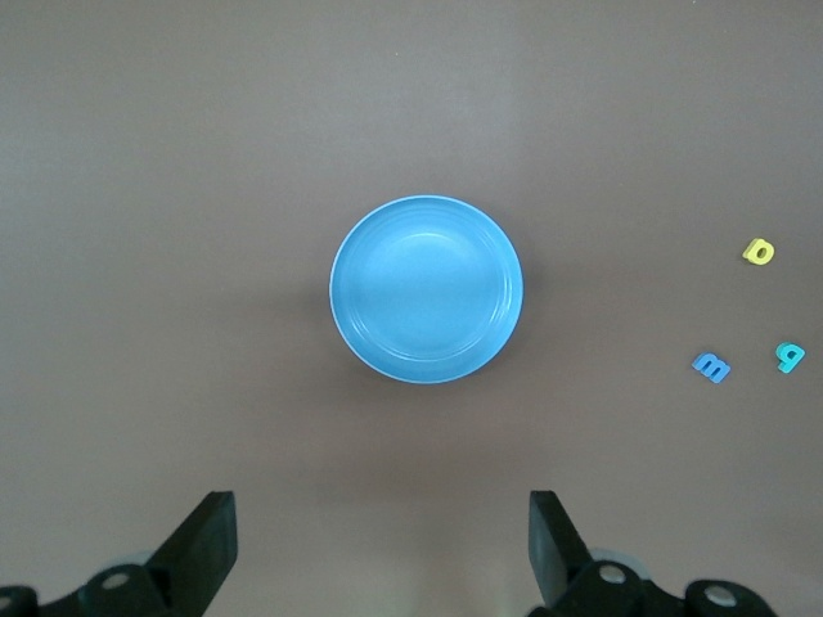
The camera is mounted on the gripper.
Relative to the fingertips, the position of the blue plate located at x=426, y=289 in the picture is higher.
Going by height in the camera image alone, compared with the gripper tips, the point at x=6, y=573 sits lower.
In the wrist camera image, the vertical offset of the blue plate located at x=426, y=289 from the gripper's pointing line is 5.6 cm up.
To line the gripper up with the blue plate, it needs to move 2.1 cm right.
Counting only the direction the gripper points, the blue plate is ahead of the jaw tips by 36.9 cm.
